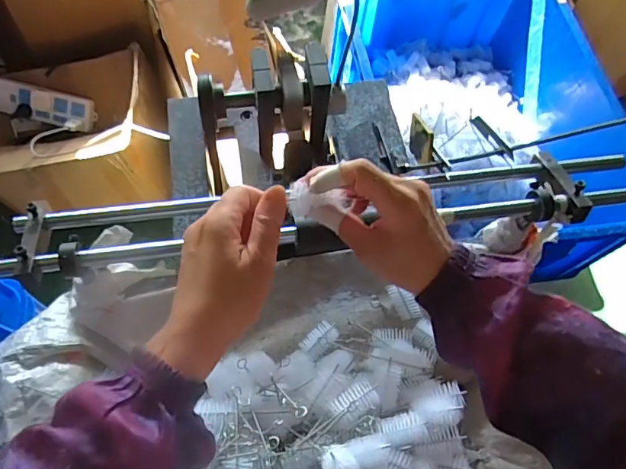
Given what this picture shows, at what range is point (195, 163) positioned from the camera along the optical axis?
65.0 centimetres

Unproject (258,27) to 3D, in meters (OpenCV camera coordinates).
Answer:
(-0.128, -0.490, 1.166)

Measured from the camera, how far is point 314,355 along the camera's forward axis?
53.2cm

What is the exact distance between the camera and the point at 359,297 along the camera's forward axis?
0.58 metres

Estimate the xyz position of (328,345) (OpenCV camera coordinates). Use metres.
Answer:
(0.016, 0.118, 0.529)

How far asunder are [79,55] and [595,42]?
1457 mm

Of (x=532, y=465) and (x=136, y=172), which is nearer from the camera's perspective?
(x=532, y=465)

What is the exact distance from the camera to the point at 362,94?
712 millimetres

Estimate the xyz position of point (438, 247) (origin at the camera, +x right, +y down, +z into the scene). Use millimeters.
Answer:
(86, 9, 347)

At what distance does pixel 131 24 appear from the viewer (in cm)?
120.0

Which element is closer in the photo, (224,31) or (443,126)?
(443,126)

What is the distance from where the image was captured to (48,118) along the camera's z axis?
1.20m

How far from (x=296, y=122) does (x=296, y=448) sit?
1.151 feet

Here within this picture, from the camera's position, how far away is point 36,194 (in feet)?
3.58

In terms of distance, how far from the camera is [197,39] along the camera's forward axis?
118.8cm

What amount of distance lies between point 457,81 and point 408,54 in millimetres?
117

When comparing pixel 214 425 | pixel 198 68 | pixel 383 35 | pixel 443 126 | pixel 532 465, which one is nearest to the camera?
pixel 214 425

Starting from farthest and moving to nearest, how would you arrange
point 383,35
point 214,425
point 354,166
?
point 383,35 → point 214,425 → point 354,166

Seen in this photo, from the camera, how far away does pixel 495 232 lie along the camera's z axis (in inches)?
22.75

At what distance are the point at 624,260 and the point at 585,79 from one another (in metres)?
0.90

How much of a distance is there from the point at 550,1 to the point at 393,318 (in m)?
0.72

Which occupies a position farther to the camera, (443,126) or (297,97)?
(443,126)

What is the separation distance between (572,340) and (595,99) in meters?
0.70
